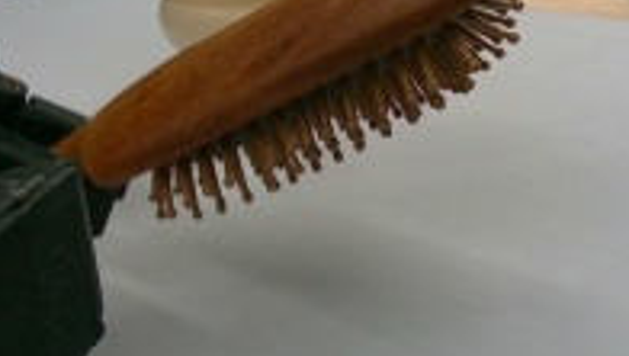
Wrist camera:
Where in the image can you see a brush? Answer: (322, 49)
